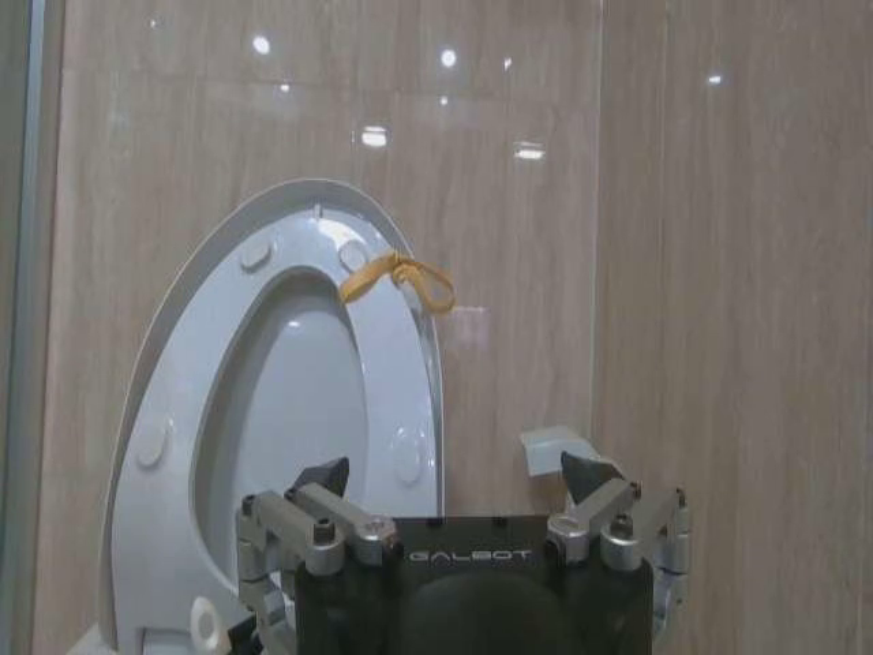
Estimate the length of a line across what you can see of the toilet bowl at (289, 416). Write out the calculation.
True size ≈ 37.6 cm
Edges: (123, 416), (441, 416)
Apparent size = 441 - 123 = 318 px
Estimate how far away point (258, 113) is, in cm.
73.5
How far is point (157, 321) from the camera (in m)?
0.538
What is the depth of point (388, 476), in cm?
48.7
